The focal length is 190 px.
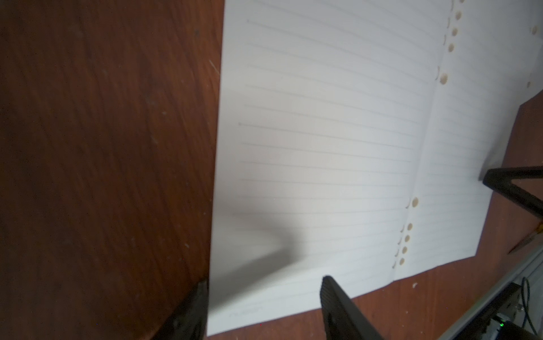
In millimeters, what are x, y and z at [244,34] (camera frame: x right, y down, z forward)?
(-10, -55, 81)

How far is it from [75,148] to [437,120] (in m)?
0.211

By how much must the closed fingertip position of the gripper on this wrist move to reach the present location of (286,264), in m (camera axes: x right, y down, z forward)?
(0.011, 0.001, 0.019)

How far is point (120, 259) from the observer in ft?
0.259

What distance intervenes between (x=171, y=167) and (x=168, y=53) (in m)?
0.042

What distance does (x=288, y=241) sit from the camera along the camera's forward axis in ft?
0.366

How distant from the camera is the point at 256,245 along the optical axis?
10.3 cm

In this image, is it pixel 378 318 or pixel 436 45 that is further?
pixel 378 318

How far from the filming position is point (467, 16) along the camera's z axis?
0.442 feet

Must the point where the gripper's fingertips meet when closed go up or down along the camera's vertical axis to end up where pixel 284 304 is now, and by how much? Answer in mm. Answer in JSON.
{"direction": "down", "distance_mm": 27}

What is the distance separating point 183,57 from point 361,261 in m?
0.159

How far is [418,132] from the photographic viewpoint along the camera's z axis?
13.5cm

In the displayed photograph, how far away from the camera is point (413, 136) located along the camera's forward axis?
13.4cm

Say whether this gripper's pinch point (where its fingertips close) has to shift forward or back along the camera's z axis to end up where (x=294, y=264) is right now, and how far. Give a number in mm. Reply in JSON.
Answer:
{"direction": "forward", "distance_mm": 21}

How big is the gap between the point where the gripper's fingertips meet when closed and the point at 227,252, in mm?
24

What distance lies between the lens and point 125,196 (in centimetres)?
7.6

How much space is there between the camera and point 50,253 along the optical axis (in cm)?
7.0

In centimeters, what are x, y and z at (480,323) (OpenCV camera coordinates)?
(29.7, 19.8, 26.4)

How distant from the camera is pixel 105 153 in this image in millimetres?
71

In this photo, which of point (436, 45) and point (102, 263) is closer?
point (102, 263)

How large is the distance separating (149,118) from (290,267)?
0.104m

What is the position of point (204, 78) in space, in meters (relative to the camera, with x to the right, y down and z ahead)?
(-0.026, -0.036, 0.079)

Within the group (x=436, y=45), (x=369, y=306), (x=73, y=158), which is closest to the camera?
(x=73, y=158)

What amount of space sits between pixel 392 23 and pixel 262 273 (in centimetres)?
15.3

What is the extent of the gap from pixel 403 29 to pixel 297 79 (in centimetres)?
7.8

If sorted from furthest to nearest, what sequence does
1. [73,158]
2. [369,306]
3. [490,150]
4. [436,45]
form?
[490,150] > [369,306] > [436,45] > [73,158]

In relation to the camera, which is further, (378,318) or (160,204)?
(378,318)
